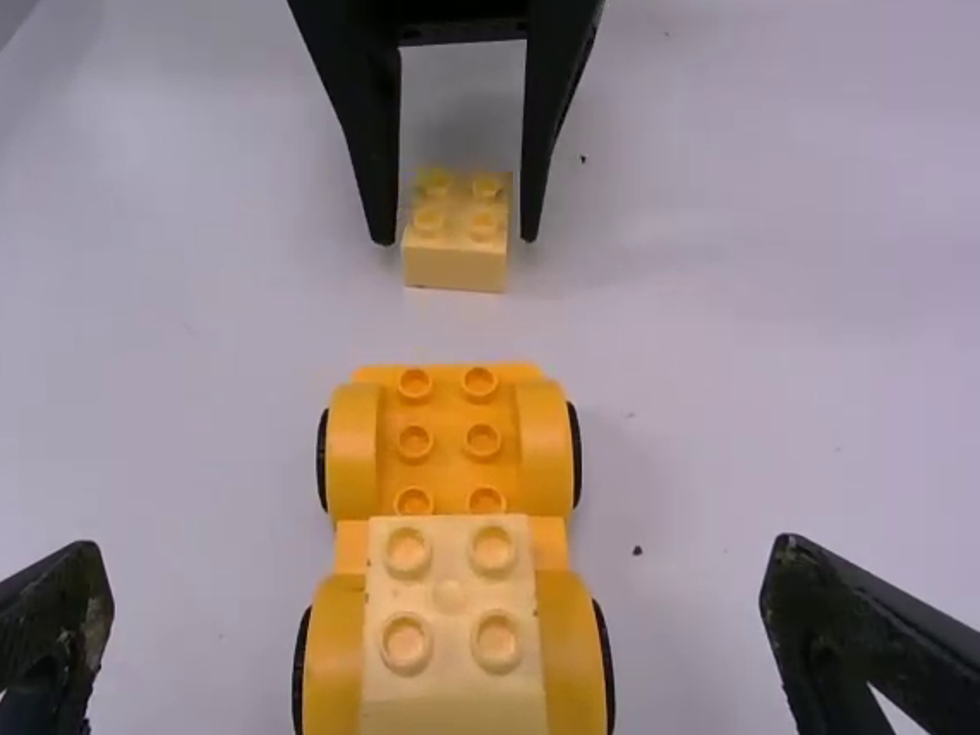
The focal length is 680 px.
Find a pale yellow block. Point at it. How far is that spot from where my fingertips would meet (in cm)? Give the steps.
Where the fingertips would meet: pixel (437, 577), depth ≈ 9.5 cm
Pale yellow block: pixel (452, 636), depth ≈ 11.7 cm
Forward = object depth - fingertip depth = 11.7 - 9.5 = 2.2 cm
Right of the fingertips ≈ 0.3 cm
Down from the fingertips ≈ 1.8 cm
Straight-line distance = √(forward² + right² + down²) = √(2.2² + 0.3² + 1.8²) = 2.9 cm
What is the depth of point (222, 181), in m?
0.249
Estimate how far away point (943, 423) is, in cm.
18.0
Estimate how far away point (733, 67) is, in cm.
27.8
